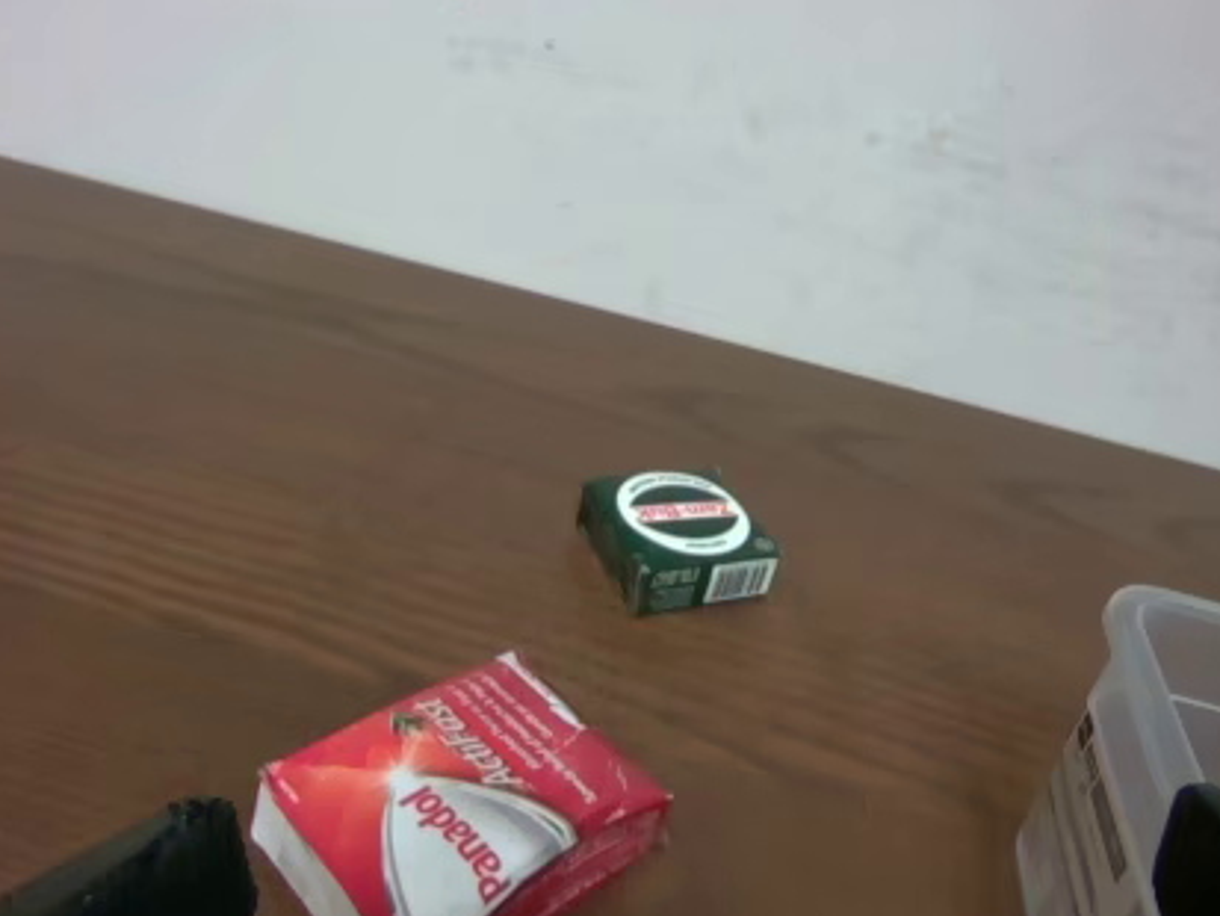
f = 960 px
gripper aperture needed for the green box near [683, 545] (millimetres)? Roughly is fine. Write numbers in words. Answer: sixty-seven millimetres
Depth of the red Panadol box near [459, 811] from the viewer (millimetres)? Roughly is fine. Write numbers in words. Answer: two hundred forty-one millimetres
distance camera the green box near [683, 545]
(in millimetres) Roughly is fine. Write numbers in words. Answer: three hundred seventy-five millimetres
